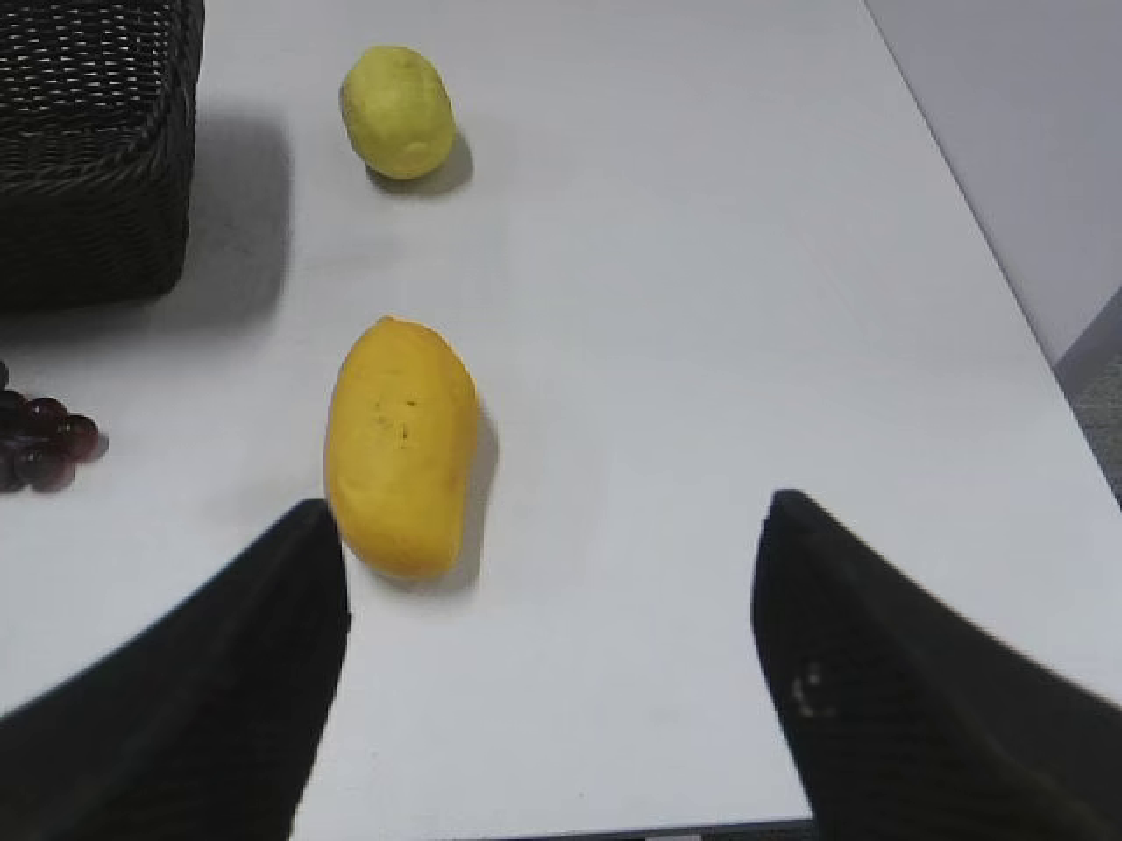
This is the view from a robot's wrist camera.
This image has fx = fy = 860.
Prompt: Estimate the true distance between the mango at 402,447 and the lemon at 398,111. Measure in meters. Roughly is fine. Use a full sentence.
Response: The 3D distance between the mango at 402,447 and the lemon at 398,111 comes to 0.20 metres.

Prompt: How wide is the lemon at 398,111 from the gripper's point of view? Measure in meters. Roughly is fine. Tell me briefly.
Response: The estimated width of the lemon at 398,111 is 0.06 metres.

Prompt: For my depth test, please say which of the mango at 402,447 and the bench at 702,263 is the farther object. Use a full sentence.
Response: Between the mango at 402,447 and the bench at 702,263, the object deeper in the scene is the bench.

